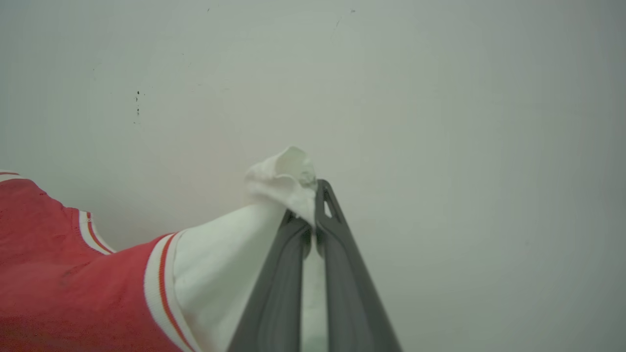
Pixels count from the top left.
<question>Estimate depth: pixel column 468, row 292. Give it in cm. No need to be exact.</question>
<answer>Looking through the camera, pixel column 468, row 292 is about 32 cm away.</answer>
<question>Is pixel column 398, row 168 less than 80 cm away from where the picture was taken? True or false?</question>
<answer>True</answer>
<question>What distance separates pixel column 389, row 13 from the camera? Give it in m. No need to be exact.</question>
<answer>The camera sees pixel column 389, row 13 at a depth of 0.29 m.</answer>
